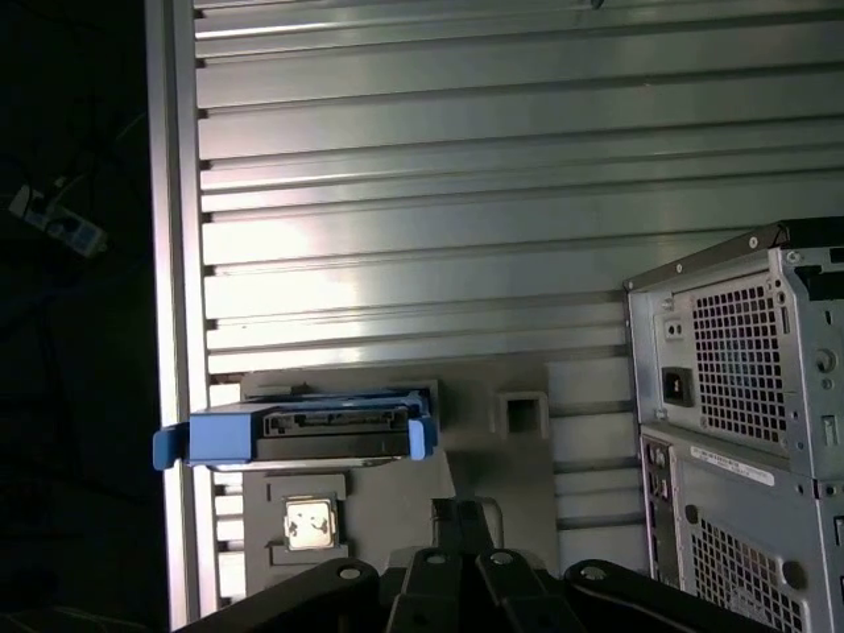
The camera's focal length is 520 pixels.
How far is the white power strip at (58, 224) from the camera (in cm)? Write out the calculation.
Actual size ≈ 7.4 cm
Endpoints: (51, 237), (67, 210)
Size in the image = sqrt((67 - 51)^2 + (237 - 210)^2) = 31 px
Depth = focal length * actual size / size in the image = 520 * 7.4 / 31 = 124.1 cm
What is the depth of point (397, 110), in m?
0.387
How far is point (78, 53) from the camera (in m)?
1.243
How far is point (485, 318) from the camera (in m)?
0.377
